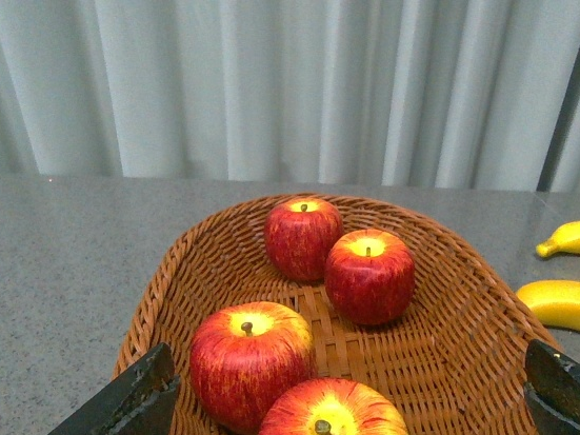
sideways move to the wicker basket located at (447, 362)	3.7 in right.
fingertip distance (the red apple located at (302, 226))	9.7 in.
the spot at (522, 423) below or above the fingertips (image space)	Below.
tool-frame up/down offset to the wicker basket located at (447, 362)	5.6 in down.
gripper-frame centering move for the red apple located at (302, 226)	0.4 in left, then 3.2 in down.
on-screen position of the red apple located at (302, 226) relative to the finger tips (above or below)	Above.
